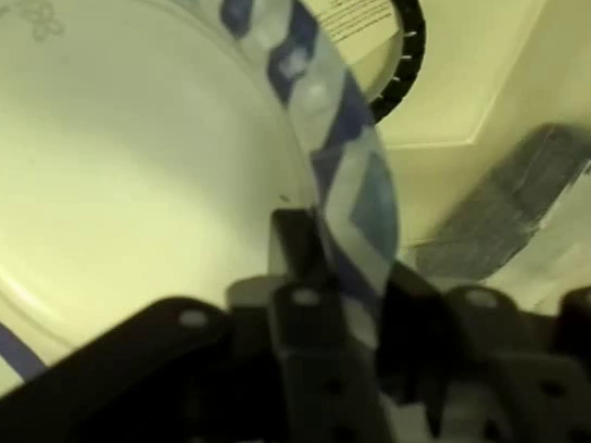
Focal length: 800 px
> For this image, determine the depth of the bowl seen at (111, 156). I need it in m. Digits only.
0.194
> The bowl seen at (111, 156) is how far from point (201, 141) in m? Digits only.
0.026
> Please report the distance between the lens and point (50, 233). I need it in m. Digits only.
0.207
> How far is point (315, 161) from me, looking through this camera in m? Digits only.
0.136
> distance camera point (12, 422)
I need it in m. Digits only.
0.093
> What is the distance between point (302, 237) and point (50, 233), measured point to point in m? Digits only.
0.085
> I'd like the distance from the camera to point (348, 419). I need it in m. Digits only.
0.094
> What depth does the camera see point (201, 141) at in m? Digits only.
0.184
